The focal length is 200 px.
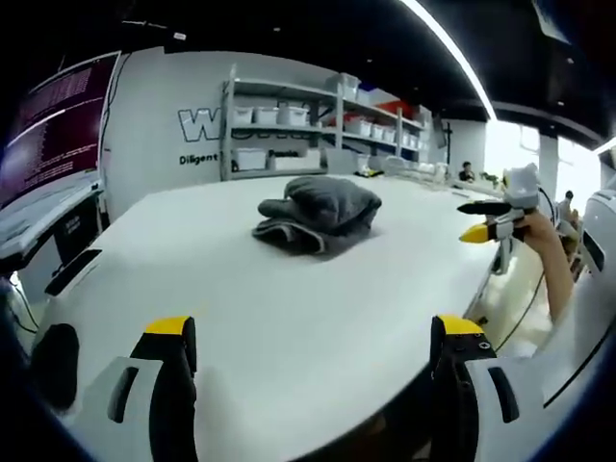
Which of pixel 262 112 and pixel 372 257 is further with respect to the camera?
pixel 262 112

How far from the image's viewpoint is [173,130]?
1.911 meters

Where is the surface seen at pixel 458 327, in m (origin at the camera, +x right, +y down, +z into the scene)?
(0.077, 0.051, 0.078)

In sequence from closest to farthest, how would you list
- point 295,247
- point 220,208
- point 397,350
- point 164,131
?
point 397,350
point 295,247
point 220,208
point 164,131

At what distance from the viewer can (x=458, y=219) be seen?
19.16 inches

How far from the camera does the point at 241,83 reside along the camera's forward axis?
1.765 metres

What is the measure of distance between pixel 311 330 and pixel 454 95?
6.020 meters

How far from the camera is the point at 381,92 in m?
3.750

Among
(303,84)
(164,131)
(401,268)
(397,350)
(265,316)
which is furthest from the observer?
(303,84)

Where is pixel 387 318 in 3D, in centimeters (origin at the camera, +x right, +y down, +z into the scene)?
(6.9, 8.1, 16.8)

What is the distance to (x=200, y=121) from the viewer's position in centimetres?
210.0

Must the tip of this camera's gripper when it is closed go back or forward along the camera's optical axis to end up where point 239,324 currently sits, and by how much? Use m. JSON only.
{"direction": "forward", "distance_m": 0.032}

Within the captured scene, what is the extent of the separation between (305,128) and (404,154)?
3191mm

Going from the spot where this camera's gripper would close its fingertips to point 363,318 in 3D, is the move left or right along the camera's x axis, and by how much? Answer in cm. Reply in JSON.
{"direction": "right", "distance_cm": 4.9}

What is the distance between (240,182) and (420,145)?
4657 millimetres

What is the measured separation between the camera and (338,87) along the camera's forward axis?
235.5 cm

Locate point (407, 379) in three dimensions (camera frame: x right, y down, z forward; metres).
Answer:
(0.067, 0.105, 0.104)

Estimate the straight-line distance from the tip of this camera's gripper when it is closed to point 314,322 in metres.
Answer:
0.051

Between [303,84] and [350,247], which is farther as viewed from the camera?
[303,84]

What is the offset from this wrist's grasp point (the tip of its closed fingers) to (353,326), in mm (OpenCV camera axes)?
(38, 32, 37)

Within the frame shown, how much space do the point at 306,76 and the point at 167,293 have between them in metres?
3.649

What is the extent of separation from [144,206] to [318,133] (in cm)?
295.8

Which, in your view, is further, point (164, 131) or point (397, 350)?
point (164, 131)

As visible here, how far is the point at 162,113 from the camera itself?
1.714m

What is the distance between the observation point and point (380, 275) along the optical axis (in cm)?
23.7

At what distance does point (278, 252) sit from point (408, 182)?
129.9 cm

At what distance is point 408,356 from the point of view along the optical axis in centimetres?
12.4
